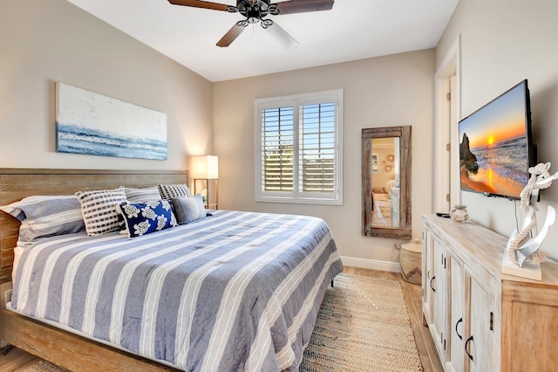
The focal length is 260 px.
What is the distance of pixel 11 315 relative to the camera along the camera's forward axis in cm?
182

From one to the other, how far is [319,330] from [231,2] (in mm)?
2950

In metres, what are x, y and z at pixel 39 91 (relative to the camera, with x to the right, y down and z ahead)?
(-1.99, -0.79, 2.15)

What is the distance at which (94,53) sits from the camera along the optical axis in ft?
8.37

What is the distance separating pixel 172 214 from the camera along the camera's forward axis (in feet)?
7.89

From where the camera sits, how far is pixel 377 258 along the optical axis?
3498mm

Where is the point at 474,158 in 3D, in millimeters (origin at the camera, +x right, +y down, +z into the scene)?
(1340, -188, 1771)

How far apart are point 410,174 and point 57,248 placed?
3.57 m

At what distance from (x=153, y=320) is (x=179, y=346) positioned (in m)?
0.19

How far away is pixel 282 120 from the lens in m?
3.94

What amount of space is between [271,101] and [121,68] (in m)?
1.98

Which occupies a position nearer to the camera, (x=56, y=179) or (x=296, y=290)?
(x=296, y=290)

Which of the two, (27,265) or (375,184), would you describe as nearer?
(27,265)

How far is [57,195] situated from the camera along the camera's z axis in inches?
87.3

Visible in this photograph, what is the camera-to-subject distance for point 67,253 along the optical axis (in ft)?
5.33

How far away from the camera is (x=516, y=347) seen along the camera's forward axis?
33.0 inches

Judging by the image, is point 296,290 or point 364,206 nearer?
point 296,290

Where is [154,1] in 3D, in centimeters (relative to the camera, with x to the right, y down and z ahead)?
(-112, -166, 233)

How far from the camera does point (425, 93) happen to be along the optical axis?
128 inches

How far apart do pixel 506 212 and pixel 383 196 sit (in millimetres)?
1971

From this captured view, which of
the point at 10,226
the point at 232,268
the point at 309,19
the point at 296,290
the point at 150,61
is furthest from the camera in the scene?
the point at 150,61

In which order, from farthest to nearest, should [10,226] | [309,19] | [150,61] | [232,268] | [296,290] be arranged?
1. [150,61]
2. [309,19]
3. [10,226]
4. [296,290]
5. [232,268]

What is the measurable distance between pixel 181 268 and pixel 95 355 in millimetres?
772
